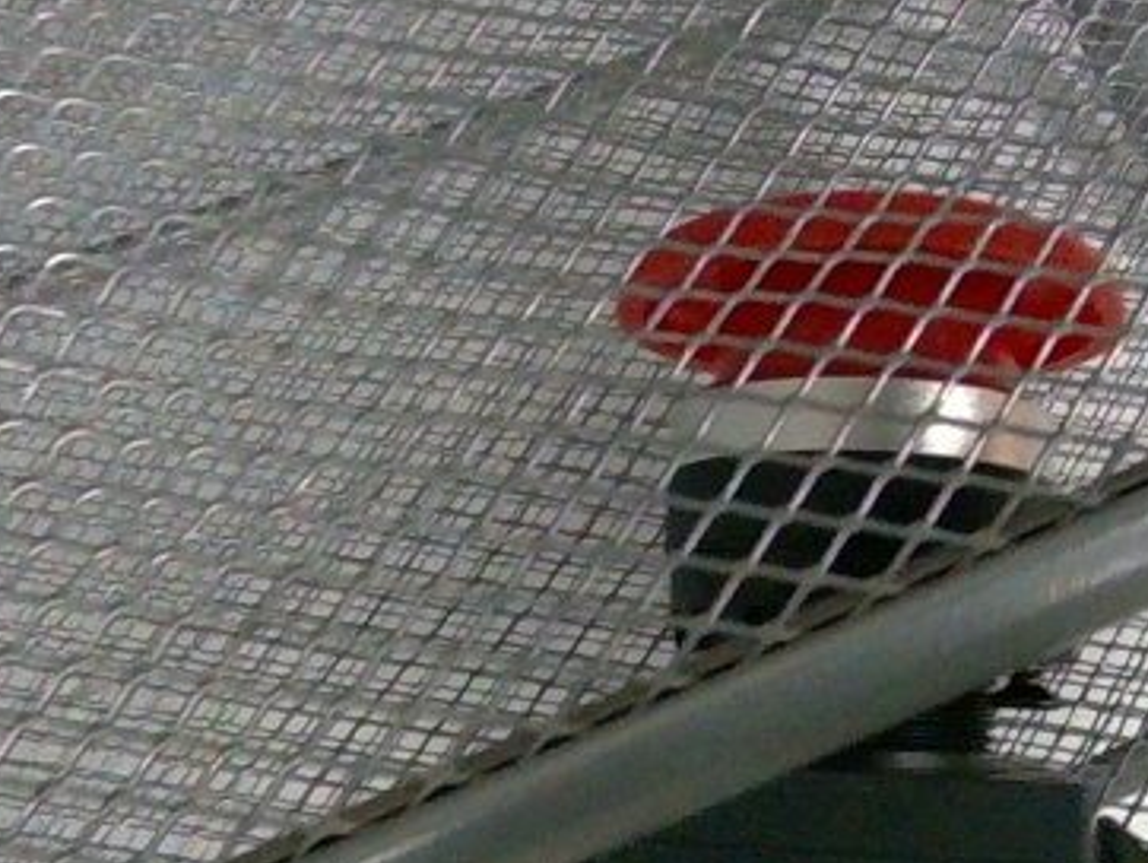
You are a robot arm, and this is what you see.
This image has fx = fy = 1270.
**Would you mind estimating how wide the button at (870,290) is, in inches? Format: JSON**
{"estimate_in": 0.5}

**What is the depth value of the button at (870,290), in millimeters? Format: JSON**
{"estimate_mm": 87}

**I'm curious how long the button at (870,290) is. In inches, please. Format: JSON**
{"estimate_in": 1.3}

